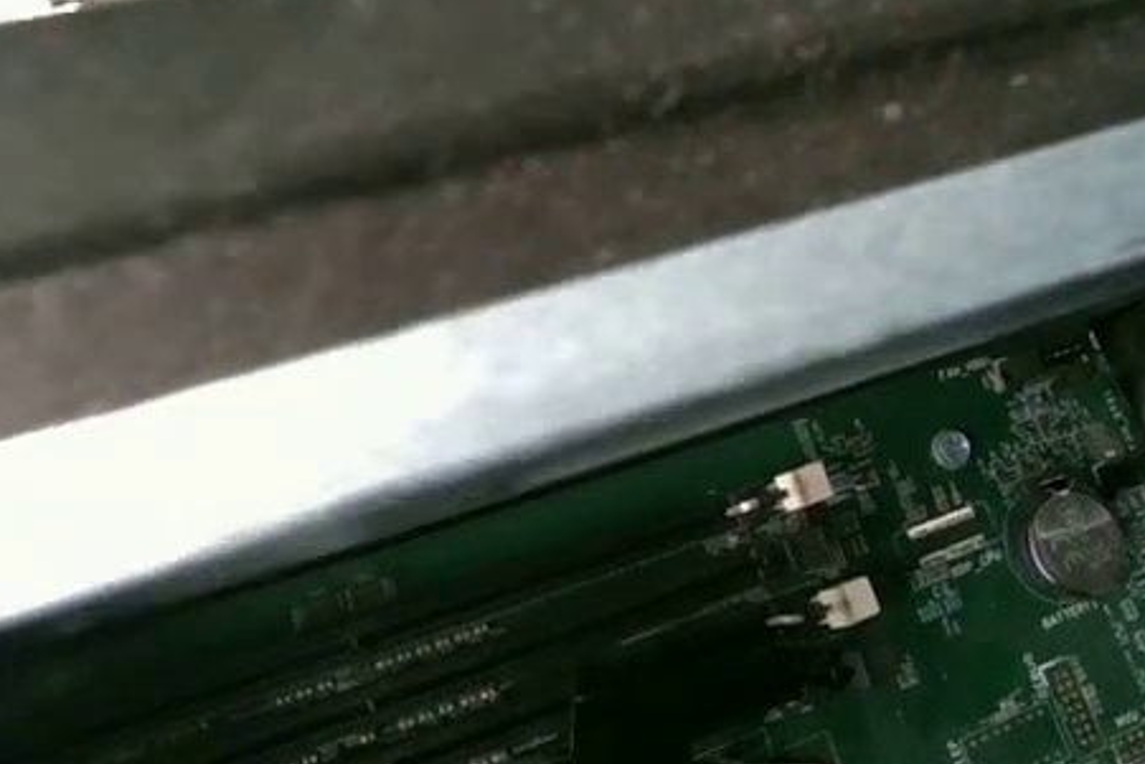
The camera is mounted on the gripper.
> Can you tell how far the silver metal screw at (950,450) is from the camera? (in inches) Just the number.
7.7
